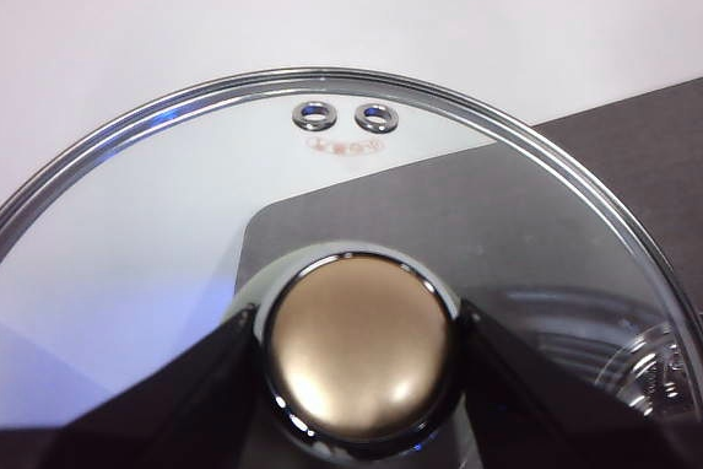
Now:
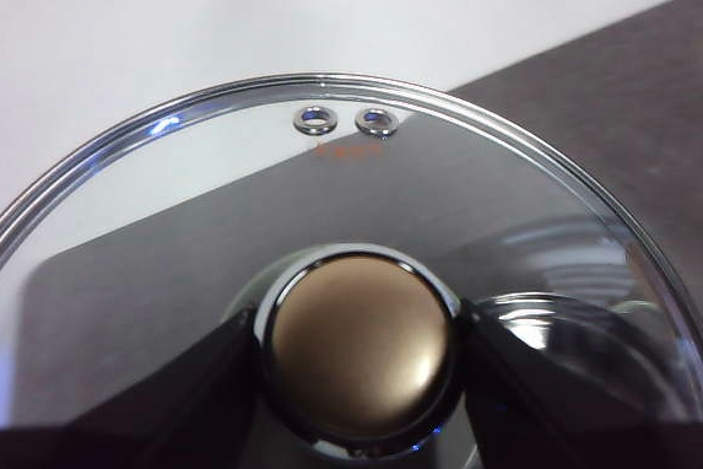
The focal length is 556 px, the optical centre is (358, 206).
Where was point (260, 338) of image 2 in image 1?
on the gripper
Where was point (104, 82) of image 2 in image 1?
[326, 55]
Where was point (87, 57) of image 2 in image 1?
[315, 31]
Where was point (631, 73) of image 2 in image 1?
out of view
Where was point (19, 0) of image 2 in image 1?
out of view
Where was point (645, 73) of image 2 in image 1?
out of view
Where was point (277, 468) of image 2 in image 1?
moved
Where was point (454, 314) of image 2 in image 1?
on the gripper
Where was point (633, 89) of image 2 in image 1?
out of view
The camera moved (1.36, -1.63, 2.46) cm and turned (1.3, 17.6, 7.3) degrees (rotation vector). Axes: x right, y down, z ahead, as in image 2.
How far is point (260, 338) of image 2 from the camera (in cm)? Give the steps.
Match in image 1: it moves with the camera, so can't triangulate
Depth by eye ≈ 11.2 cm
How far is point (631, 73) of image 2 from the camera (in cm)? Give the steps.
Match in image 1: out of view, so can't triangulate
Depth by eye ≈ 80.6 cm
